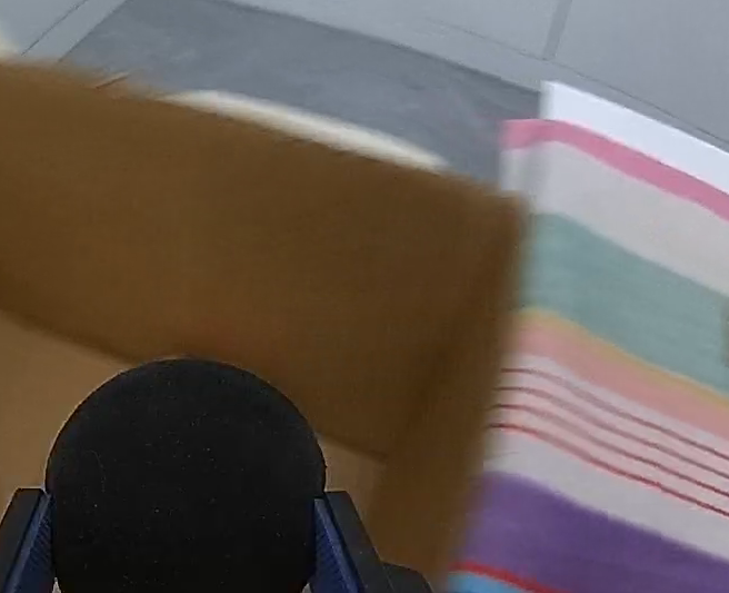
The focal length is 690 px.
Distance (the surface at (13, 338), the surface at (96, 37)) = 109.4 cm
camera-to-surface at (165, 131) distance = 24.5 cm
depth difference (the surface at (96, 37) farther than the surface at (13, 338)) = 87.7 cm
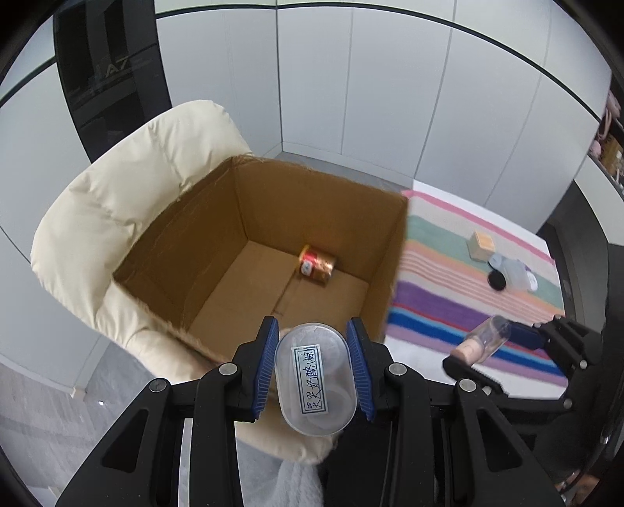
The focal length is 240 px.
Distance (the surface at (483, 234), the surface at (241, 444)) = 93.7 cm
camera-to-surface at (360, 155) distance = 131.8 cm
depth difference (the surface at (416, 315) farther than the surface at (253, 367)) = 31.1 cm
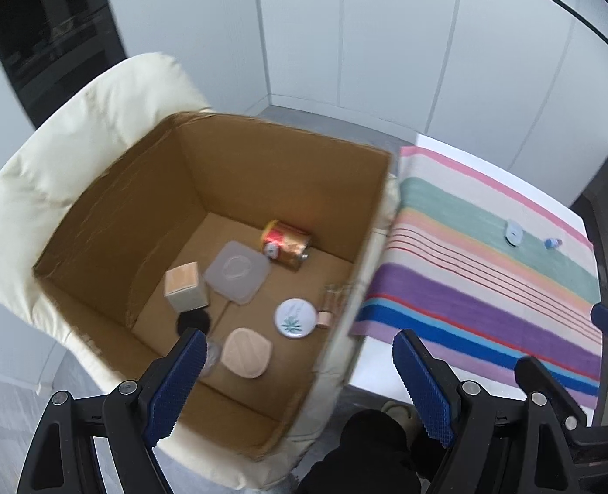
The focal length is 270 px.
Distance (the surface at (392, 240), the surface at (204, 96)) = 105.7 cm
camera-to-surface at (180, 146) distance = 34.8 cm
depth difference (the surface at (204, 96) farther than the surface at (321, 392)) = 66.3 cm
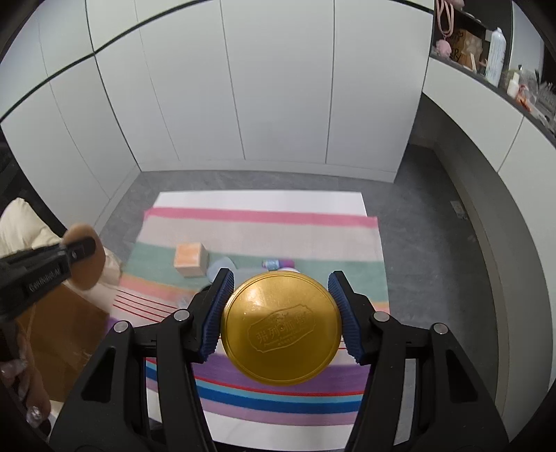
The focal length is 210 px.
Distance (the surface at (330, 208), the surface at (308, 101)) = 67.2 cm
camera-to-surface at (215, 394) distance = 24.9 cm
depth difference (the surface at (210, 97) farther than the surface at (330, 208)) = 44.6 cm
